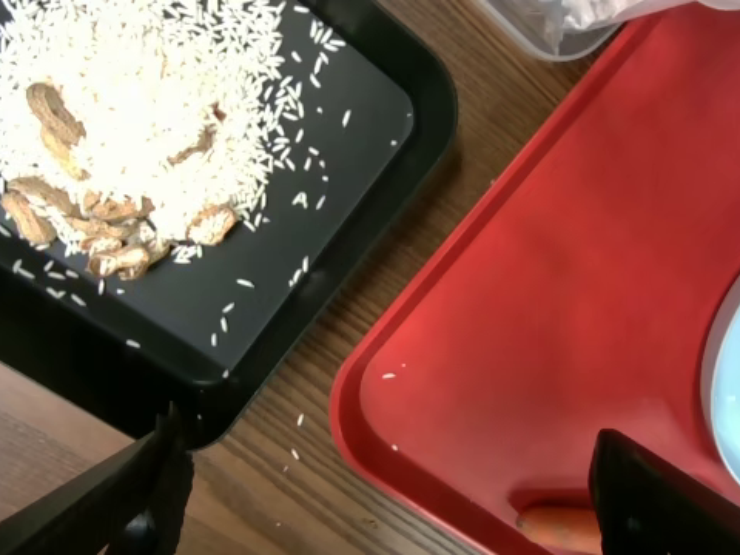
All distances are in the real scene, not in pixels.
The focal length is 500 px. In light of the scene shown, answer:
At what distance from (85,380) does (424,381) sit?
0.148m

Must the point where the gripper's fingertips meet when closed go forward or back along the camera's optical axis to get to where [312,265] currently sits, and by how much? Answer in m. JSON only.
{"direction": "forward", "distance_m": 0.129}

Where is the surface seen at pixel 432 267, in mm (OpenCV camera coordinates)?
(27, -4, 214)

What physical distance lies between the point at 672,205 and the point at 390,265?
13.4cm

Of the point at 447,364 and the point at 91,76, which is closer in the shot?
the point at 91,76

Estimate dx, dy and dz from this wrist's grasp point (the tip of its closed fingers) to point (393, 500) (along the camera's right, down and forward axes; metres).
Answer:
(0.010, 0.084, 0.169)

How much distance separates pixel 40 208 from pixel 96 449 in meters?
0.120

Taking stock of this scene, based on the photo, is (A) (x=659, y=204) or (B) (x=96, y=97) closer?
(B) (x=96, y=97)

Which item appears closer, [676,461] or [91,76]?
[91,76]

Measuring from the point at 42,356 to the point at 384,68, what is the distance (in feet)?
0.591

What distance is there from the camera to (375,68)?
0.668 feet

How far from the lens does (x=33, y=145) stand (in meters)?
0.204

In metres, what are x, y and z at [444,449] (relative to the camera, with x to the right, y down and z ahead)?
(0.039, 0.088, 0.255)

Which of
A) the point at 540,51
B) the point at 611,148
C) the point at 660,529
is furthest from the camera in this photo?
the point at 611,148

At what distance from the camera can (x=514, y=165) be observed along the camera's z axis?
0.204m

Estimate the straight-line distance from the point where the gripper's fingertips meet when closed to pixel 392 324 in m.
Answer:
0.133

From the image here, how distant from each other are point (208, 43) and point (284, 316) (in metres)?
0.116

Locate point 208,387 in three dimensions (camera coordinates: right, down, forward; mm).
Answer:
(-75, 52, 238)

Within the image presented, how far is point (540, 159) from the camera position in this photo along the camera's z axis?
0.216 metres

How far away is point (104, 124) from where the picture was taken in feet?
0.652

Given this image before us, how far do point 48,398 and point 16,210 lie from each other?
3.60 inches

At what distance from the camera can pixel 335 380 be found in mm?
227

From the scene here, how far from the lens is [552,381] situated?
247 mm

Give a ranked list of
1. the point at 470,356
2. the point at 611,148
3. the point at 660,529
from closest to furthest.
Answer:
the point at 660,529 → the point at 611,148 → the point at 470,356

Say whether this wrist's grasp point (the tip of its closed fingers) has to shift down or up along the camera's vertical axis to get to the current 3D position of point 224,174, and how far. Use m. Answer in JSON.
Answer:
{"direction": "up", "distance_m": 0.076}

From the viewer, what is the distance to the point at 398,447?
0.253m

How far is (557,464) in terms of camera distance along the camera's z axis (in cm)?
26.0
